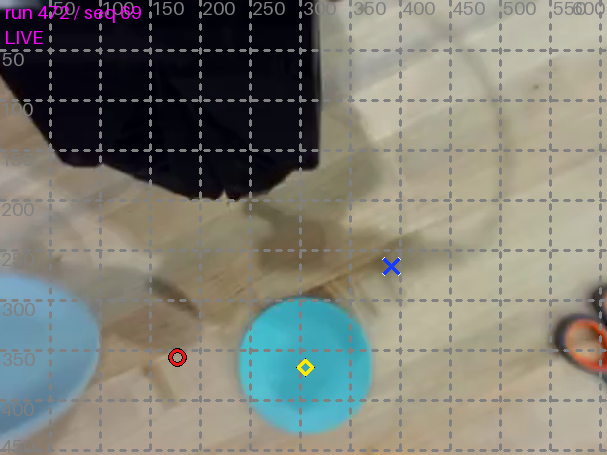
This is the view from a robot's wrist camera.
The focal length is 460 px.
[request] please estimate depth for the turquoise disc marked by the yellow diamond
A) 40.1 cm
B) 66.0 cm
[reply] A) 40.1 cm
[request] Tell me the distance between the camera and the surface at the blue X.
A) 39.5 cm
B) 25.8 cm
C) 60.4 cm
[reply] A) 39.5 cm
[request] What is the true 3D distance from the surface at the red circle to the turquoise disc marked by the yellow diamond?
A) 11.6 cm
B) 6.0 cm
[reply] A) 11.6 cm
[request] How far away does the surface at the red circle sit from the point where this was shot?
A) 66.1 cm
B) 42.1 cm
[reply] B) 42.1 cm
